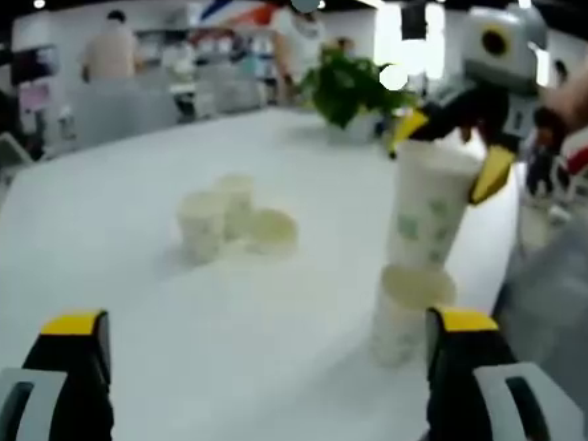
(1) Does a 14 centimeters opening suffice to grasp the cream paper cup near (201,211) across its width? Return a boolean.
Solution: true
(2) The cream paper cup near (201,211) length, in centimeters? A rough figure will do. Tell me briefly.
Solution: Maybe 10 centimeters.
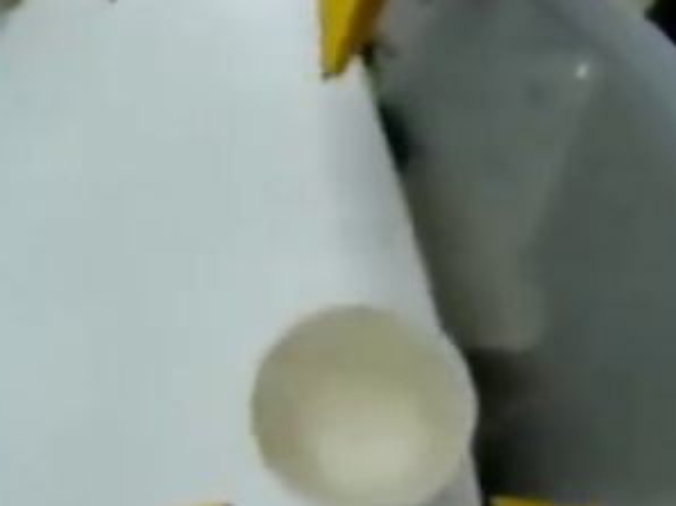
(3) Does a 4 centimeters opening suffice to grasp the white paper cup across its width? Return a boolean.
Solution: false
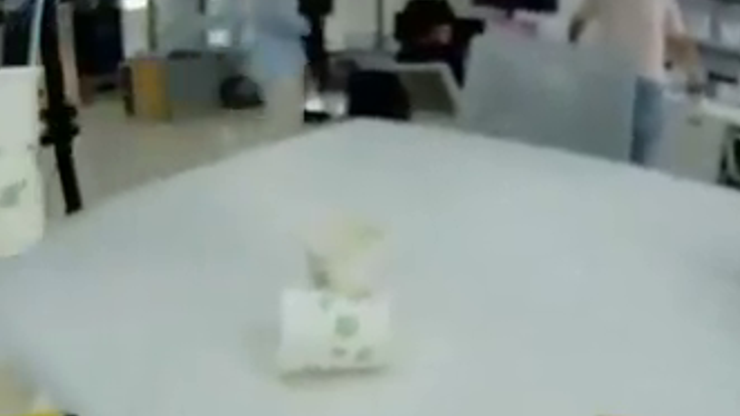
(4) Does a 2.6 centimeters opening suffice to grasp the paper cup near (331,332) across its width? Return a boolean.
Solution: false
